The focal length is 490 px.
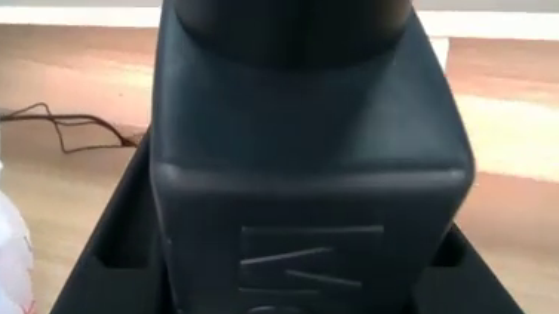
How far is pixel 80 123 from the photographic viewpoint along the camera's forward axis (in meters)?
0.649

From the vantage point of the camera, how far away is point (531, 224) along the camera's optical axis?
1.459 feet

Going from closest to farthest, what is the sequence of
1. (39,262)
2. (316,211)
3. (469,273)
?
(316,211)
(469,273)
(39,262)

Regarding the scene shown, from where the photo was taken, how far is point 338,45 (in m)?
0.062

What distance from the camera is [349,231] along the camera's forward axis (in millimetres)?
60

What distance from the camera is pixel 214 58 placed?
0.063 meters

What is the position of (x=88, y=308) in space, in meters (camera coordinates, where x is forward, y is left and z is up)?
(0.071, 0.029, -0.023)

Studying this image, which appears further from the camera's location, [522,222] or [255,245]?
[522,222]

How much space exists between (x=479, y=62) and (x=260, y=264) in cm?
44.8

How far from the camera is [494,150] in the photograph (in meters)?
0.501

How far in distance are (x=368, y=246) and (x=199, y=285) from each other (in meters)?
0.024

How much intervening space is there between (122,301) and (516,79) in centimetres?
46.2

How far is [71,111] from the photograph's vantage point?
0.692m

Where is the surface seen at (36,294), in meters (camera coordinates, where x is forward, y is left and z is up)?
(0.346, 0.182, -0.103)

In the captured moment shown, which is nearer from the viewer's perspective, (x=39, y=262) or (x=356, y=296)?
(x=356, y=296)

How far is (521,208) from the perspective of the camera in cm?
46.7

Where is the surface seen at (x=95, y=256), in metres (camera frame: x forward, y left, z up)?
(0.080, 0.031, -0.017)

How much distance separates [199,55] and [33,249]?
40.3 cm

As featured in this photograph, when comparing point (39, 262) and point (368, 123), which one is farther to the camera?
point (39, 262)

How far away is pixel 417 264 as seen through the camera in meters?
0.067

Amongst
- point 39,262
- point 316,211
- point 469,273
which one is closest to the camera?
point 316,211

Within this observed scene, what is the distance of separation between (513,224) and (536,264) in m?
0.053

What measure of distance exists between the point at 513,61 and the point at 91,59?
0.509 m
